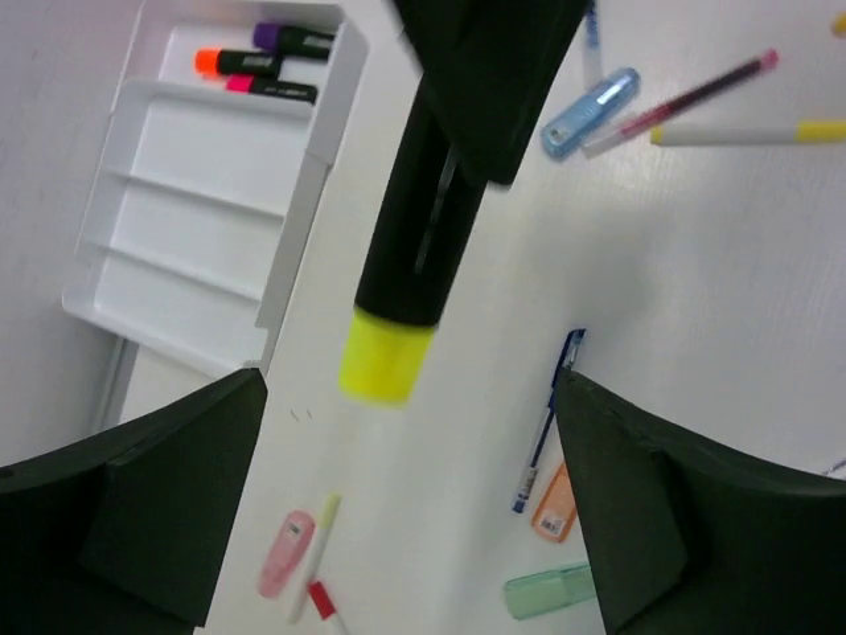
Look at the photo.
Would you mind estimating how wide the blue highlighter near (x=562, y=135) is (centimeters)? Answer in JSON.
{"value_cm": 2.7}
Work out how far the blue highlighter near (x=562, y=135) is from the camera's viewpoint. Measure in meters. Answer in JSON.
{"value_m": 0.404}
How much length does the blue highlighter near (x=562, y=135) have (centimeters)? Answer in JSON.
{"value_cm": 8.9}
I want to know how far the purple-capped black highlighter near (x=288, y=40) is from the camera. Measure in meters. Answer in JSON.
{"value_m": 0.506}
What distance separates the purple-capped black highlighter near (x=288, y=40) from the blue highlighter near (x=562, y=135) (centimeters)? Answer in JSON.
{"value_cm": 29.4}
